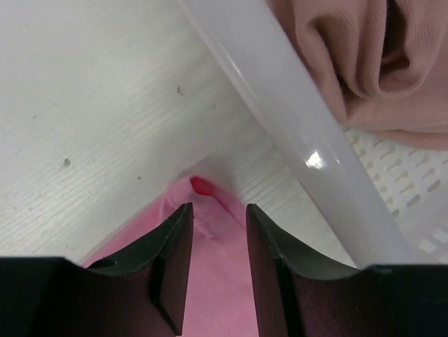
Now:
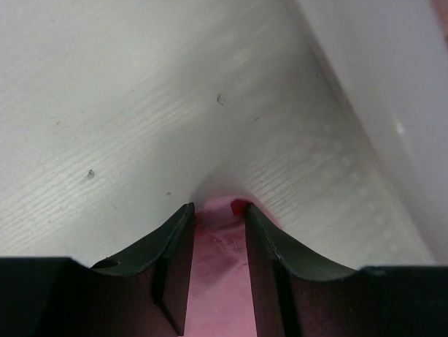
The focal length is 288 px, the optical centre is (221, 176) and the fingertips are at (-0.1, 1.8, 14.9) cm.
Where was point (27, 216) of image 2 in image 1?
[9, 204]
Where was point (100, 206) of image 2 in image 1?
[77, 192]
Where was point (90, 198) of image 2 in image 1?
[67, 185]
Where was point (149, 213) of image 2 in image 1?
[121, 197]
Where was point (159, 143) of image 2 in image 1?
[128, 132]
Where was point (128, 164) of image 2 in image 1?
[100, 152]
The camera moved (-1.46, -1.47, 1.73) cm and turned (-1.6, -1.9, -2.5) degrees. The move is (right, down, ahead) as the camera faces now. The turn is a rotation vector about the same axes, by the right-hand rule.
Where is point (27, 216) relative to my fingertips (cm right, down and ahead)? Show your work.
In image 1: (9, 204)
Lens distortion: small
Corrected for the turn = (9, 204) rotated by (1.6, 1.9, 2.5) degrees = (23, 187)
Disparity in y = 187 − 216 = -29 px
Pixels from centre = 187 − 176 = 11 px
Depth = (focal length × move down − pixels from centre × move ahead) / disparity = (288 × (-1.47) − 11 × 1.73) / (-29) = (-423.36 − 19.03) / (-29) = -442.39 / (-29) = 15.3 cm
Right of the camera ≈ -10.5 cm
Down from the camera ≈ 2.2 cm
From the fingertips = (right, down, depth) − fingertips = (-10.5, 2.2, 15.3) − (-0.1, 1.8, 14.9) = (-10.4, 0.4, 0.4) cm
Would closing now pinch that exact spot? no
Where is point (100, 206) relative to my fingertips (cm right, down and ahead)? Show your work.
In image 1: (77, 192)
Lens distortion: small
Corrected for the turn = (77, 192) rotated by (1.6, 1.9, 2.5) degrees = (88, 178)
Disparity in y = 178 − 206 = -28 px
Pixels from centre = 178 − 176 = 2 px
Depth = (focal length × move down − pixels from centre × move ahead) / disparity = (288 × (-1.47) − 2 × 1.73) / (-28) = (-423.36 − 3.46) / (-28) = -426.82 / (-28) = 15.2 cm
Right of the camera = (x − centre x) × depth / focal length = (100 − 221) × 15.2 / 288 = -6.4 cm
Down from the camera = (y − centre y) × depth / focal length = (206 − 176) × 15.2 / 288 = 1.6 cm
From the fingertips = (right, down, depth) − fingertips = (-6.4, 1.6, 15.2) − (-0.1, 1.8, 14.9) = (-6.3, -0.2, 0.3) cm
Would closing now pinch that exact spot? no
